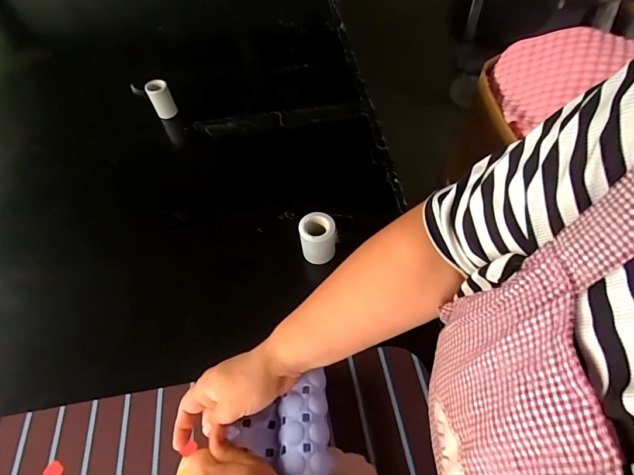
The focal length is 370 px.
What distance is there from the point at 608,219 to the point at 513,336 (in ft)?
0.269

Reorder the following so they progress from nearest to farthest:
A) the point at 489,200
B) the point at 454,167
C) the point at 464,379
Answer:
the point at 464,379 → the point at 489,200 → the point at 454,167

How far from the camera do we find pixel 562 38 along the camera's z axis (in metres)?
1.057

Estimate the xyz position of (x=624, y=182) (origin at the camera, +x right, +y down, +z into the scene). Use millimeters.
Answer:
(150, -27, 180)

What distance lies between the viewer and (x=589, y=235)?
18.9cm

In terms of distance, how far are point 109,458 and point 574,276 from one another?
0.496 metres

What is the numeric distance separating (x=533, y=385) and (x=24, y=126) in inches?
38.61

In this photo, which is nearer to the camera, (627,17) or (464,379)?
(464,379)

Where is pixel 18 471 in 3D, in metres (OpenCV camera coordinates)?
(-0.341, 0.267, 0.422)

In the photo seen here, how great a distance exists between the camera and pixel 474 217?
292 mm

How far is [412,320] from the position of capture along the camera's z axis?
0.365 meters

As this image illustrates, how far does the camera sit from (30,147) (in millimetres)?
747

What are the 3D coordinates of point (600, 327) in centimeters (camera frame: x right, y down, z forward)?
(14.0, 4.4, 18.2)

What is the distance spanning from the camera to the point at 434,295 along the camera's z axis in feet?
1.149

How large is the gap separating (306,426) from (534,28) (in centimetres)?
231.6

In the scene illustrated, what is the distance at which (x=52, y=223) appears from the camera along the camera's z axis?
0.657 meters

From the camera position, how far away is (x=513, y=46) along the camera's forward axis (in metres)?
1.156

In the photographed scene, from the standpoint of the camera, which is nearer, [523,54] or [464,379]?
[464,379]

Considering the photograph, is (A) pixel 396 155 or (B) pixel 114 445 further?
(A) pixel 396 155

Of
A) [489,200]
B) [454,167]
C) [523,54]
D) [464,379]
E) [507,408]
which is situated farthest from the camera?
[454,167]

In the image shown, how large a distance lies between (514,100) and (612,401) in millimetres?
1157

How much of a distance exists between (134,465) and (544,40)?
4.651 ft

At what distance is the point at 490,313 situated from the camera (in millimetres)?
246
